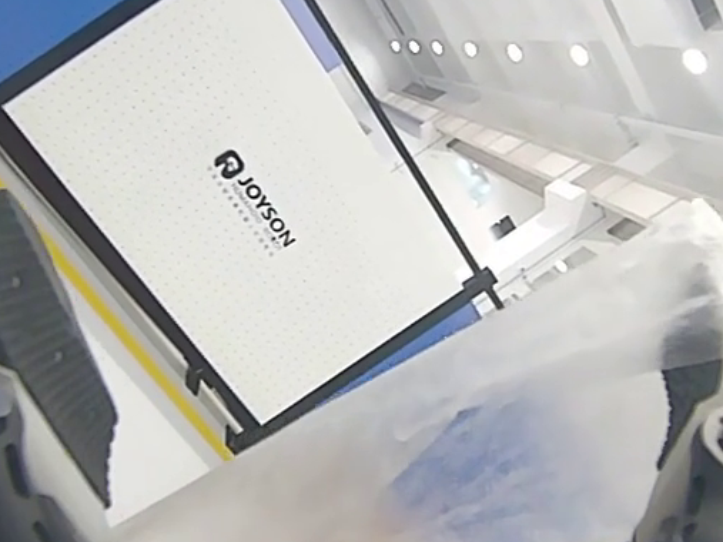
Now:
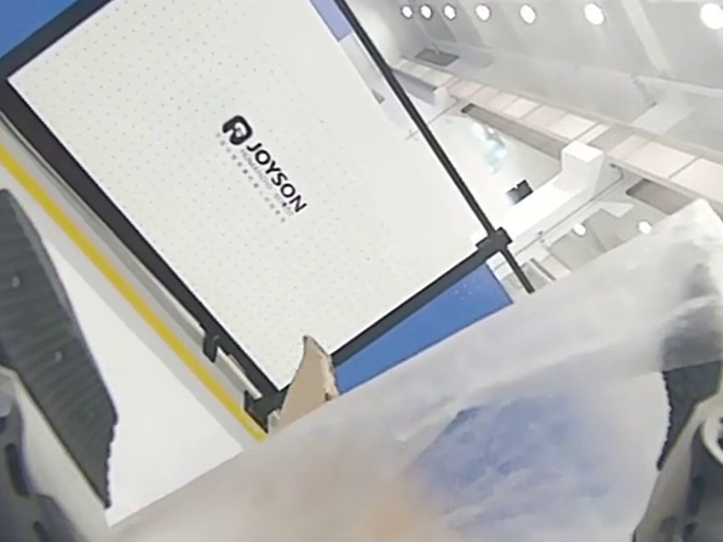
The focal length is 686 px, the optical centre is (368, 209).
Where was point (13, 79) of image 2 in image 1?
[8, 106]
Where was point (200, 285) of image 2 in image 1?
[186, 319]
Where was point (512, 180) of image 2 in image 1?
[496, 215]
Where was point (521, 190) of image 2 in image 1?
[504, 226]
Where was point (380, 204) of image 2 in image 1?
[368, 241]
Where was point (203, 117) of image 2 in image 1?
[195, 150]
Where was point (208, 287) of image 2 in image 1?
[194, 320]
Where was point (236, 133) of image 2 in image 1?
[227, 167]
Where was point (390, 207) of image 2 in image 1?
[377, 244]
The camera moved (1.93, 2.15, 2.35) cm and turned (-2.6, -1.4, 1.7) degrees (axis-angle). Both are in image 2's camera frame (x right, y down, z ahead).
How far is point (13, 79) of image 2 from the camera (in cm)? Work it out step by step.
Match in image 1: (8, 106)
Lens distortion: too large to triangulate
Depth by eye ≈ 213.3 cm
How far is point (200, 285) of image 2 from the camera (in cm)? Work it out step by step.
Match in image 1: (186, 319)
Lens distortion: small
Without the rotation = (186, 319) rotated by (2.6, 1.4, -1.7) degrees = (208, 292)
Disparity in x = 208 - 200 = 8 px, too small to triangulate
Depth by eye ≈ 243.9 cm
